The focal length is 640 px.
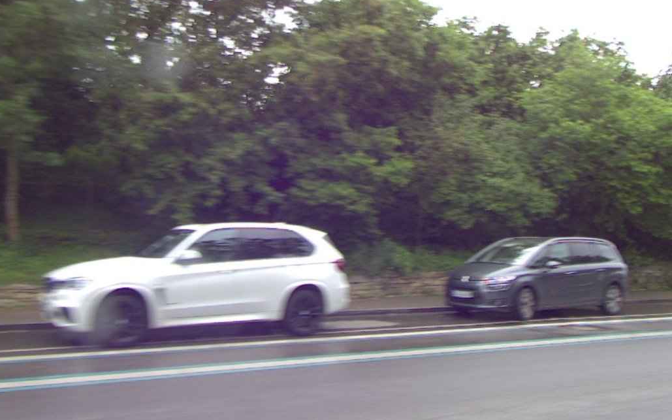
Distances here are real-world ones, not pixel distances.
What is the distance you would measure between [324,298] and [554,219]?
1398 centimetres

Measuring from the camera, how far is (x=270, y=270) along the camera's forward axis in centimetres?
997

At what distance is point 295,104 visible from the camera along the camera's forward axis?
58.9ft

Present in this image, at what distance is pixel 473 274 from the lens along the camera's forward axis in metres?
13.2

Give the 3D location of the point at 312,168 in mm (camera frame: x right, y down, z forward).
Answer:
(-608, -982, 15771)

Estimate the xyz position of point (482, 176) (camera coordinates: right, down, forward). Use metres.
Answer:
(3.94, -0.86, 17.95)

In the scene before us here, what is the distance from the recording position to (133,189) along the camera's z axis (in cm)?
1420

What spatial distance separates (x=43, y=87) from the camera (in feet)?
46.5

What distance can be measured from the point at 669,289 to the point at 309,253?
46.3ft

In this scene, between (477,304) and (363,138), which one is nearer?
(477,304)

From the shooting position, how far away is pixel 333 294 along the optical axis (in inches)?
419

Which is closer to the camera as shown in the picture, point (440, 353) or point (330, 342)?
point (440, 353)

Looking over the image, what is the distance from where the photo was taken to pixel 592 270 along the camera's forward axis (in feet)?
47.4

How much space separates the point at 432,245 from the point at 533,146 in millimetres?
3891

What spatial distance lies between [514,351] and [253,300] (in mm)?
3798

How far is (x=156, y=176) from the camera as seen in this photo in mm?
15809

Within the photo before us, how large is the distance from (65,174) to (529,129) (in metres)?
13.9

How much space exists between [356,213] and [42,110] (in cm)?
782

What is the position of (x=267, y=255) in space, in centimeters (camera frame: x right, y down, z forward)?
(-109, 68, 999)

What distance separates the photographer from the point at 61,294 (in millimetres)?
8431

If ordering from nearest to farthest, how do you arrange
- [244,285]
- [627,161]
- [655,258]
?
1. [244,285]
2. [627,161]
3. [655,258]

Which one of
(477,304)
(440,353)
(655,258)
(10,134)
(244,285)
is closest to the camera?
(440,353)

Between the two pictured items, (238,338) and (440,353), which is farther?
(238,338)
